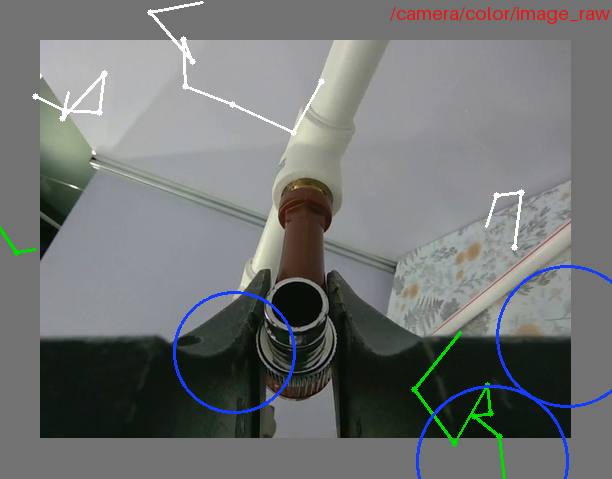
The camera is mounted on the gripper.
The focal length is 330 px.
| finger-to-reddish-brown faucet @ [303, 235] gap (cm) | 2.3 |
